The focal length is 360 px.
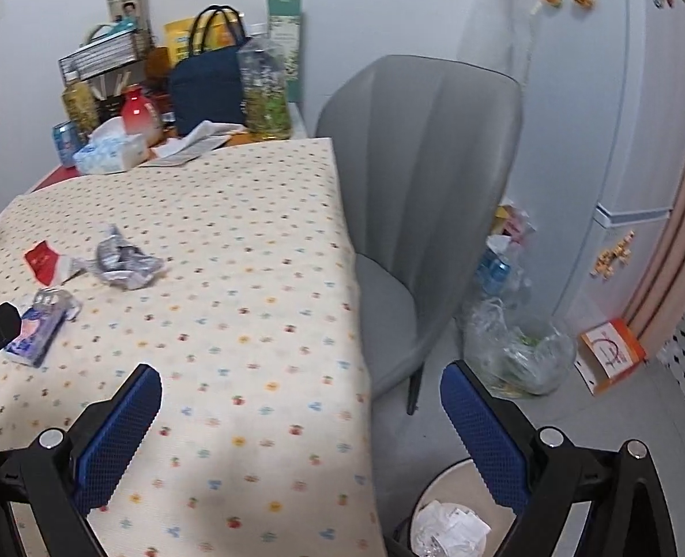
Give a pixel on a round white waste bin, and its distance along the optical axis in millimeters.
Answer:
(455,530), 556 millimeters

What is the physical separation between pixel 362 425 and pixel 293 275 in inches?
6.13

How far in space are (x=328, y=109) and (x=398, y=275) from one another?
1.311 feet

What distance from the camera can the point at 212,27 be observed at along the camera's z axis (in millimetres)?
635

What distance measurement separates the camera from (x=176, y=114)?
63.6cm

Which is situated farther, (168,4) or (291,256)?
(168,4)

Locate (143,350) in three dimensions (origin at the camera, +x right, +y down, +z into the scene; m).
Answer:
(-0.162, 0.061, 0.255)

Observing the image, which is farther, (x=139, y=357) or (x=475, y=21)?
(x=475, y=21)

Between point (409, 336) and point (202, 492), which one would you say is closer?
point (202, 492)

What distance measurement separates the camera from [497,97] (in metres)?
0.473

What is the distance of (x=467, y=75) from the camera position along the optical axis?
1.765ft

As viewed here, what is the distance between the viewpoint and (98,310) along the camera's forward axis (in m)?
0.284

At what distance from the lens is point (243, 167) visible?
522 millimetres

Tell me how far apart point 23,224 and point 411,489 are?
41.40 inches

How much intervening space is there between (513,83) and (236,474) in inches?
24.50

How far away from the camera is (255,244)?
36.5 cm

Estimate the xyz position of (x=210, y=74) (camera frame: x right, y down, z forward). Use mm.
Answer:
(-255, -411, 592)

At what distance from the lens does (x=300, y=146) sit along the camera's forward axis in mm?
579
